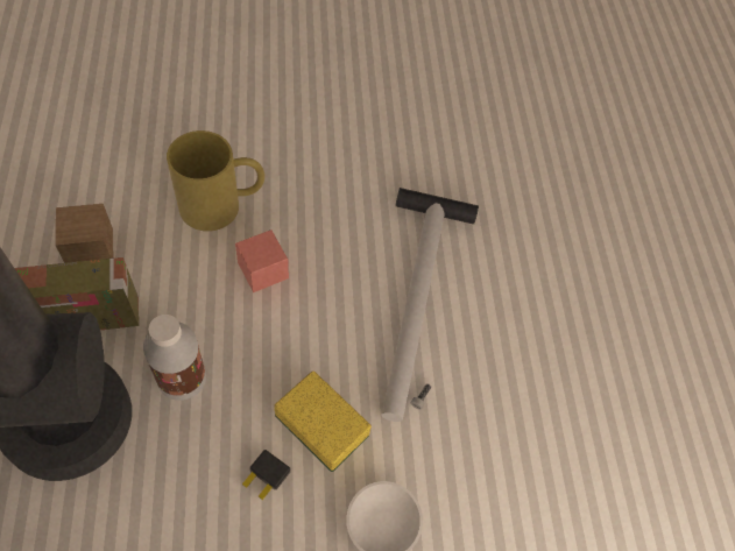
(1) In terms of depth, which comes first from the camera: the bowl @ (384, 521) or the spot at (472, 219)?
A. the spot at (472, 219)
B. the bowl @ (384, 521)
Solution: B. the bowl @ (384, 521)
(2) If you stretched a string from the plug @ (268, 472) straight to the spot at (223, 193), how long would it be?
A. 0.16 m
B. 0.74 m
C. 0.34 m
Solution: C. 0.34 m
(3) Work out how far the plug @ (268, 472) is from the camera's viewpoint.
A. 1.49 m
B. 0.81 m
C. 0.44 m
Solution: B. 0.81 m
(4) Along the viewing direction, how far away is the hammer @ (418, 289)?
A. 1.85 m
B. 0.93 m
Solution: B. 0.93 m
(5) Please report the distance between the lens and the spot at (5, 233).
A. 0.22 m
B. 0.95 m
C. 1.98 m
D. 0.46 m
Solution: B. 0.95 m
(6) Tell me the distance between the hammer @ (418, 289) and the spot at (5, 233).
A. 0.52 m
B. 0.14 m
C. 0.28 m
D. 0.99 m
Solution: A. 0.52 m
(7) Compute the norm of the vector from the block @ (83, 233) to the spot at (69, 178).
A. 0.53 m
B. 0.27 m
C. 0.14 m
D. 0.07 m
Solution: C. 0.14 m
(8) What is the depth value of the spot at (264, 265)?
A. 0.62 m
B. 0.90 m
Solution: B. 0.90 m
